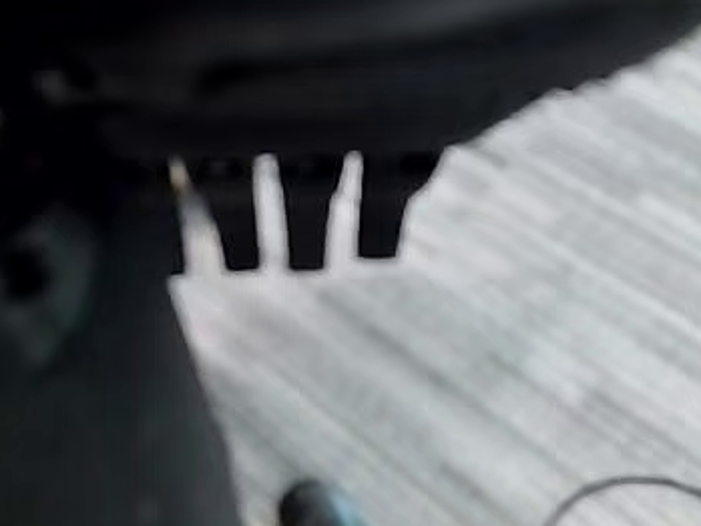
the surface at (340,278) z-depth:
59.9 cm.
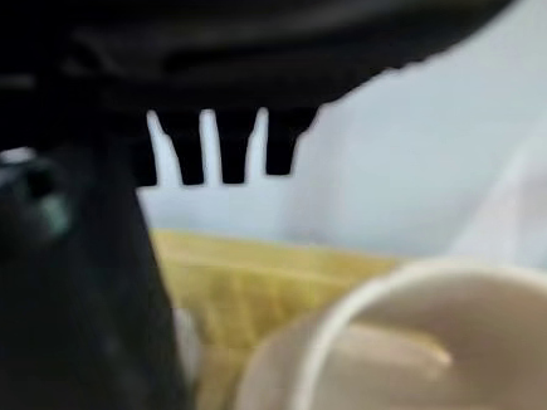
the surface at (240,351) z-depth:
24.2 cm.
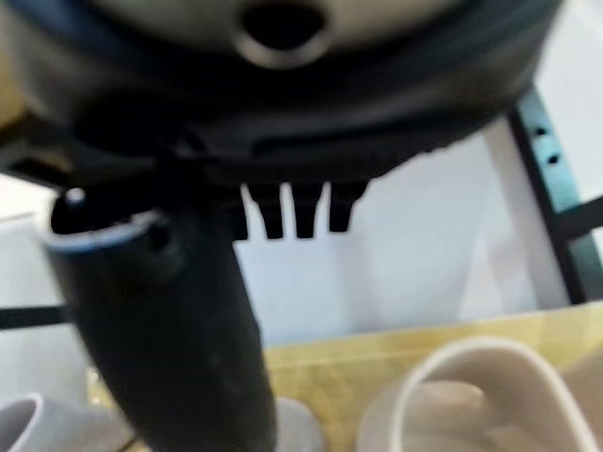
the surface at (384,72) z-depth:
4.2 cm.
